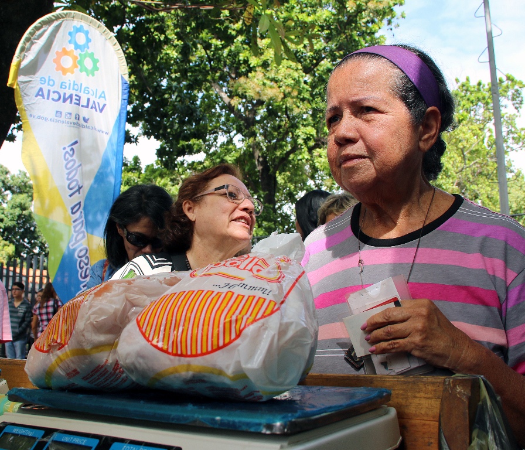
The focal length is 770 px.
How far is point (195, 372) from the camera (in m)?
0.82
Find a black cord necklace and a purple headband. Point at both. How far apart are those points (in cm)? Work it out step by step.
Black cord necklace: at (417, 246), depth ≈ 112.8 cm
Purple headband: at (410, 71), depth ≈ 114.7 cm
Offset across the image ≈ 26.1 cm
Depth offset = 114.7 − 112.8 = 1.9 cm
Total distance = √(offset across the image² + depth offset²) = √(26.1² + 1.9²) = 26.2 cm
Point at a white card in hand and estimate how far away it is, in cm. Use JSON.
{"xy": [357, 330], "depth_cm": 102.7}
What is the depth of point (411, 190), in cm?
118.5
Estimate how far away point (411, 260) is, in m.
1.12
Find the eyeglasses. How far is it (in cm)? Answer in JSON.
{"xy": [236, 197], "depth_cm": 174.4}
